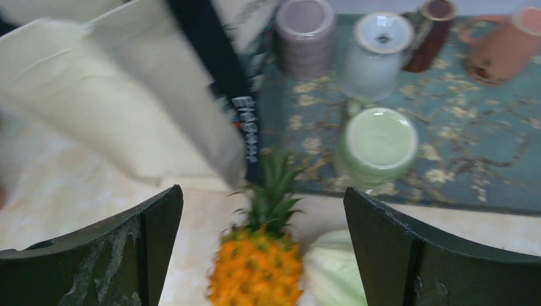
Question: If you want to line up with the patterned tray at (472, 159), is it a left or a right move? Return JSON.
Answer: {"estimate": "right"}

Question: From the tips of the fingers, how far forward along the approach axis is the pineapple (mm)? Return JSON.
Answer: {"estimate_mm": 9}

Question: How far does the TCP still need to travel forward to reach the level of the patterned tray (mm)? Return JSON.
Answer: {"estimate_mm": 151}

Question: What is the remaining forward travel for the fingers to reach the pale green mug (mm)? Return JSON.
Answer: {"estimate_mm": 120}

